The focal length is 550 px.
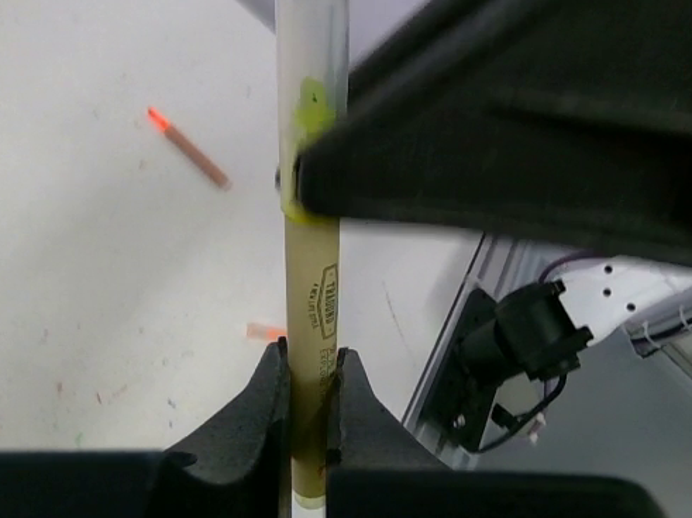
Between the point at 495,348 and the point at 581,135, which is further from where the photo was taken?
the point at 495,348

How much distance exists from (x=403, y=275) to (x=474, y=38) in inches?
21.33

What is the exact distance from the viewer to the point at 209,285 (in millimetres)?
485

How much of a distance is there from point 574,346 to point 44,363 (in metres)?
0.42

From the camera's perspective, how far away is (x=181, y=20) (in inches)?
25.10

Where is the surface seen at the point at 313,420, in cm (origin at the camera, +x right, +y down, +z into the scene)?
(-0.6, 2.8, 9.3)

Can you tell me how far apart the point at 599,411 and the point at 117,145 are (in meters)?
0.64

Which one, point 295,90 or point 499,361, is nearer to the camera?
point 295,90

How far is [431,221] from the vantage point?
9.5 centimetres

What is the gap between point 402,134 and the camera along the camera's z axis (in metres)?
0.09

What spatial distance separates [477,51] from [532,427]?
0.60 m

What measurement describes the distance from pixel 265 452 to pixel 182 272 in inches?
16.51

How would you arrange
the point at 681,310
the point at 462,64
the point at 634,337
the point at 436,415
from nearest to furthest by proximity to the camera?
1. the point at 462,64
2. the point at 436,415
3. the point at 681,310
4. the point at 634,337

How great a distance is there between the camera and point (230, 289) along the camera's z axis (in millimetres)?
494

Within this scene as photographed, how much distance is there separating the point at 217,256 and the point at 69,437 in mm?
198

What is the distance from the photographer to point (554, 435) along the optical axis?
2.043ft

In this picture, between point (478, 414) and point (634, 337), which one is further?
point (634, 337)

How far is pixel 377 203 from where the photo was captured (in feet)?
0.30

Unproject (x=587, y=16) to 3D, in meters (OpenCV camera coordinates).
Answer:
(0.037, -0.037, 0.086)

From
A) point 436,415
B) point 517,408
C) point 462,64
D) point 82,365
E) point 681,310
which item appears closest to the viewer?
point 462,64

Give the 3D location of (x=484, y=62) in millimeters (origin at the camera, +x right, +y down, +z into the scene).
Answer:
(21, -30, 86)

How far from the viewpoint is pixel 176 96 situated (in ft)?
1.89

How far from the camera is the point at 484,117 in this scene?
0.293ft
